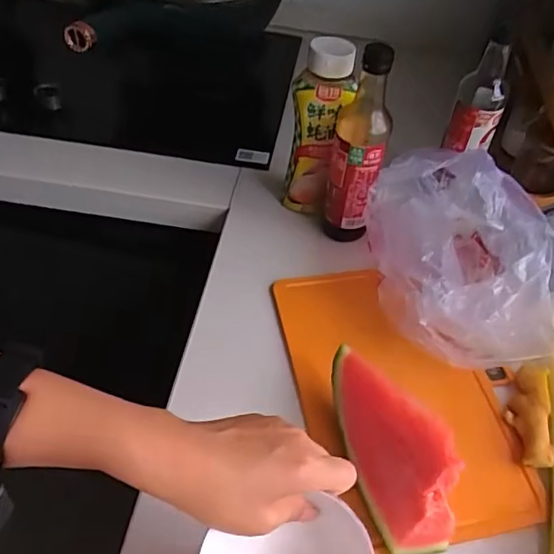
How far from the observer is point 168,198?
0.763m

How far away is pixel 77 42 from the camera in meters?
0.574

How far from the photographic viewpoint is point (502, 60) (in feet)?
2.225

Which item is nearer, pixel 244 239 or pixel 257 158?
pixel 244 239

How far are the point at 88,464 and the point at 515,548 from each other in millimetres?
380

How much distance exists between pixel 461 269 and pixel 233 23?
51.1cm

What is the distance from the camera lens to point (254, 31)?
852 millimetres

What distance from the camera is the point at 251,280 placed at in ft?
2.228

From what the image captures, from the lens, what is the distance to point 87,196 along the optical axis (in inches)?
30.50

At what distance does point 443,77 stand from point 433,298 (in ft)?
3.191

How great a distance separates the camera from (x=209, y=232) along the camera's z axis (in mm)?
802

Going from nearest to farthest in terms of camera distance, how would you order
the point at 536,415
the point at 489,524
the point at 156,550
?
the point at 156,550 → the point at 489,524 → the point at 536,415

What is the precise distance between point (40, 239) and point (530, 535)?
0.733 meters

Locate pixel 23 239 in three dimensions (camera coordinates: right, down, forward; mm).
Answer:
(-372, -54, 833)

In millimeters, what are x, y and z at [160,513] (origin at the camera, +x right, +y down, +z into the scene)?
(-91, 185, 433)

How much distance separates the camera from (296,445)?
344mm

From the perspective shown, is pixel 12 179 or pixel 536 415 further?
pixel 12 179

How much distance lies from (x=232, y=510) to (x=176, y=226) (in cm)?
53.7

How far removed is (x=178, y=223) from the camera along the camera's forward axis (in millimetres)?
799

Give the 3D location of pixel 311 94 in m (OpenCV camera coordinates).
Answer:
(0.040, -0.208, 0.632)

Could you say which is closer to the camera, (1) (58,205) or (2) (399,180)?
(2) (399,180)

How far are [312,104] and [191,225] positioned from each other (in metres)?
0.258

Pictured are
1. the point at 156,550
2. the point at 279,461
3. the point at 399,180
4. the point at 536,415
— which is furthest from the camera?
the point at 399,180
